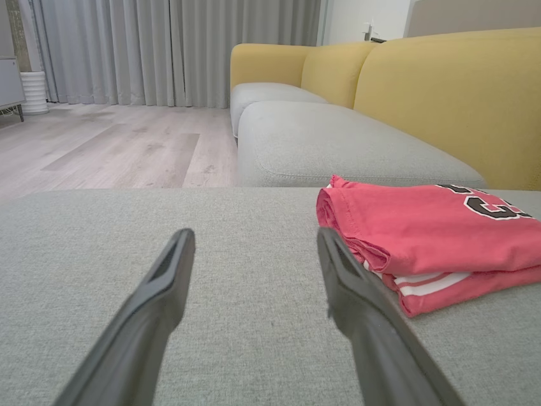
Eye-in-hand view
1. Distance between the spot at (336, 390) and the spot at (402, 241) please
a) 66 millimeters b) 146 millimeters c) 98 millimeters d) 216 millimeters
b
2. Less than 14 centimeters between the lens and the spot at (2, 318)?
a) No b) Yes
a
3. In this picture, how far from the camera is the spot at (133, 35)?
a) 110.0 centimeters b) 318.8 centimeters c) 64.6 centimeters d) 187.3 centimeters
b
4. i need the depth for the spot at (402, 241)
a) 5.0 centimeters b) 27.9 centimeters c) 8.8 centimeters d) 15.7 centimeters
b
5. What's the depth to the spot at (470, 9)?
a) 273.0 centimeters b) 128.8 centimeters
b
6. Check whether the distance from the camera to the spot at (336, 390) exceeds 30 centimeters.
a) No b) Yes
a
